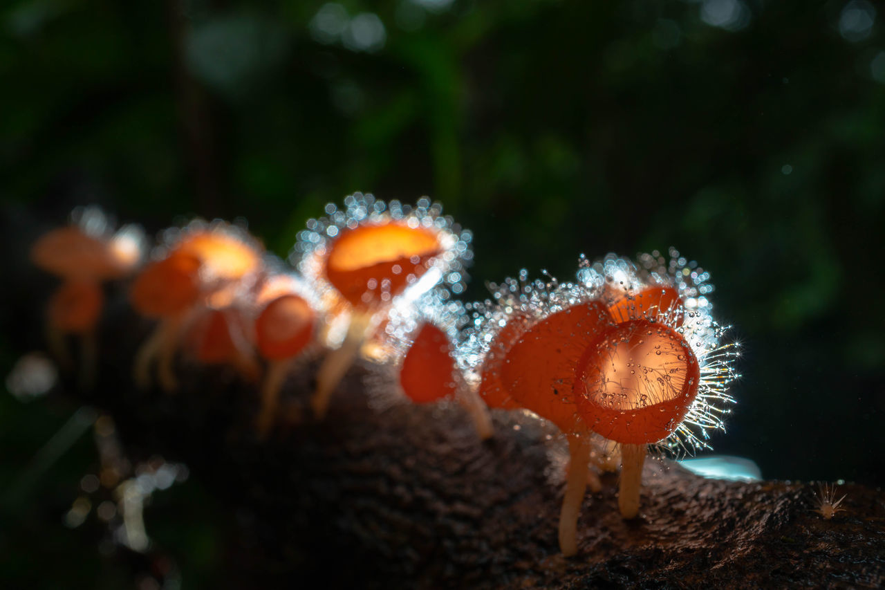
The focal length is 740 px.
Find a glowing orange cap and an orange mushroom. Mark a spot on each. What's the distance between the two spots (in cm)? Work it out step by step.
Glowing orange cap: at (636, 382), depth ≈ 7.5 cm
Orange mushroom: at (555, 396), depth ≈ 7.6 cm
Offset across the image ≈ 0.8 cm
Depth offset = 7.6 - 7.5 = 0.1 cm
Straight-line distance = √(offset across the image² + depth offset²) = √(0.8² + 0.1²) = 0.8 cm
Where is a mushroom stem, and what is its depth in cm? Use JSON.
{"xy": [574, 492], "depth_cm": 8.0}
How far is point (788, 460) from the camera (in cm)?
7.6
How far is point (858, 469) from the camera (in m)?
0.076
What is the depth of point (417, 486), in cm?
10.6
